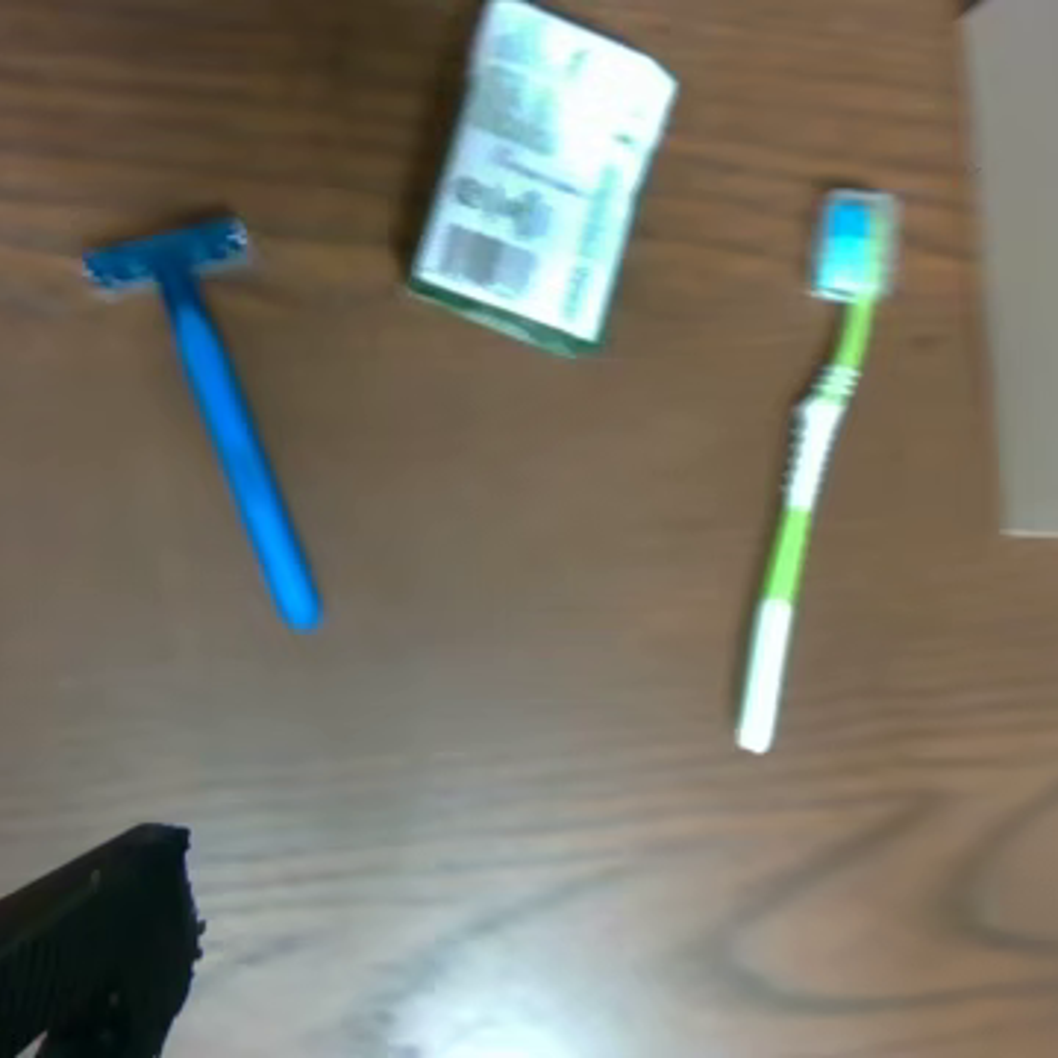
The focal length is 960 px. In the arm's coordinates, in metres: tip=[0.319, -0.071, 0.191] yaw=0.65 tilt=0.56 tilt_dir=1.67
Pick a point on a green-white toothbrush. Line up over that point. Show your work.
Green-white toothbrush: at (862, 210)
Going straight down, the gripper lands at: (417, 652)
Error right in the image ≈ 0.144 m
Error up in the image ≈ 0.147 m
Image right, in the arm's axes = (cos(yaw), sin(yaw)) = (cos(0.65), sin(0.65)) = (0.796, 0.605)
Image up, in the arm's axes = (-sin(yaw), cos(yaw)) = (-0.605, 0.796)
Move = error right × image right + error up × image up = 0.144 × (0.796, 0.605) + 0.147 × (-0.605, 0.796) = (0.026, 0.204) m
Goal = tip + move = (0.319, -0.071) + (0.026, 0.204) = (0.345, 0.133) m
Length of the move = √(0.026² + 0.204²) = 0.206 m
Already lined up (within 0.02 m)? 0.206 ≥ 0.02, so no
